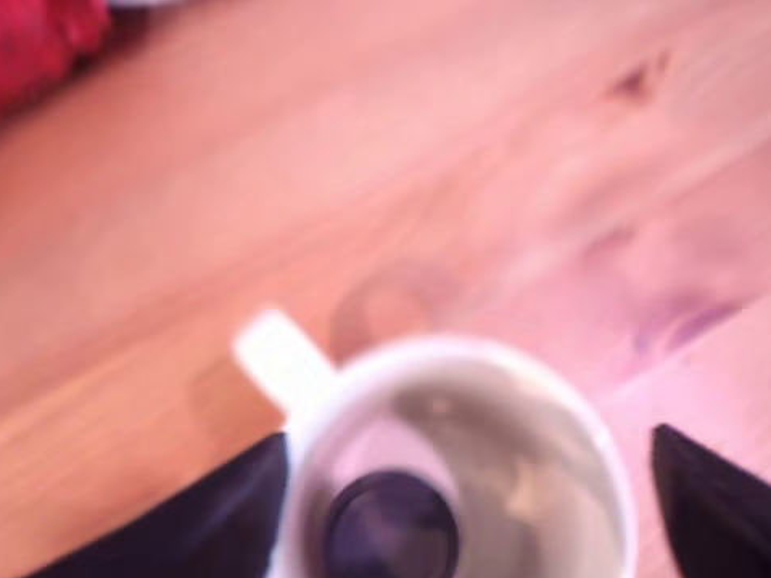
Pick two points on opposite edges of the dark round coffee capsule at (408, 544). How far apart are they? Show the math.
Actual span ≈ 4.0 cm
Opposite edges: (324, 544), (459, 544)
Span in pixels = 459 - 324 = 135 px
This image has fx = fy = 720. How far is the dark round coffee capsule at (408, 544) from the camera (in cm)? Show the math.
Depth = focal length * actual span / span in pixels = 720 * 4.0 / 135 = 21.3 cm
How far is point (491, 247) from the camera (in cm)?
24.9
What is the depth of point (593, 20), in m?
0.271
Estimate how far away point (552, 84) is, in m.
0.265
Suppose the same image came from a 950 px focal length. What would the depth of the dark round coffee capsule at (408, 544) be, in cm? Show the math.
Depth = focal length * actual span / span in pixels = 950 * 4.0 / 135 = 28.1 cm
